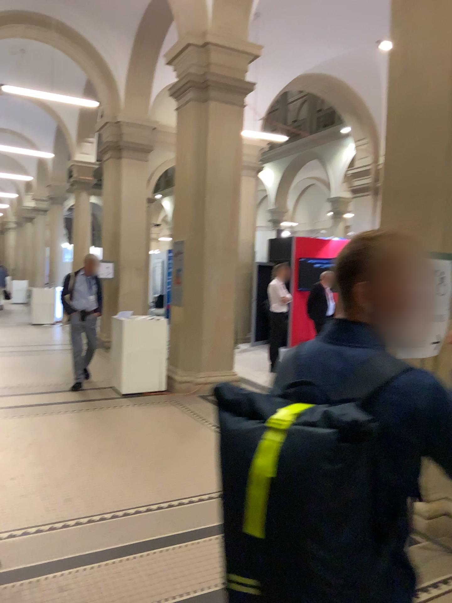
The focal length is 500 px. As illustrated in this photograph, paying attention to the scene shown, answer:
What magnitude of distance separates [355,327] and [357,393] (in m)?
0.17

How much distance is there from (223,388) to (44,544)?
7.99 feet

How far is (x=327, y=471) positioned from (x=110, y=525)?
8.83ft

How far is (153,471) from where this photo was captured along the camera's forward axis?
4.08 meters

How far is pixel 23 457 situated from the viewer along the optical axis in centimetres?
425

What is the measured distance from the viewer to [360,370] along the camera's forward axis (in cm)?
110

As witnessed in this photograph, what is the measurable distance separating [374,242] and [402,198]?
8.34 feet

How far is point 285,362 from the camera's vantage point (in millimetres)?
1252

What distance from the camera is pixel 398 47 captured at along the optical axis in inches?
135

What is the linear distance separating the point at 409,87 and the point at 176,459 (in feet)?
11.2

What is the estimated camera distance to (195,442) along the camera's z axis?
15.8 ft

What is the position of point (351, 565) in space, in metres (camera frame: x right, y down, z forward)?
(0.24, 0.50, 0.95)

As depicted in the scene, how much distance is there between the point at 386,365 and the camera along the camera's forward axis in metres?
1.09

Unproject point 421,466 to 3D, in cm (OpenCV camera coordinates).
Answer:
(44, 38, 114)

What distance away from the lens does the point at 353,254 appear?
118cm

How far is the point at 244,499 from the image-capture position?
102 centimetres

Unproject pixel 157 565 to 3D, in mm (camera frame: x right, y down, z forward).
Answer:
(-386, 1482, 2795)

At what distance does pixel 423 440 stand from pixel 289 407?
0.31 metres
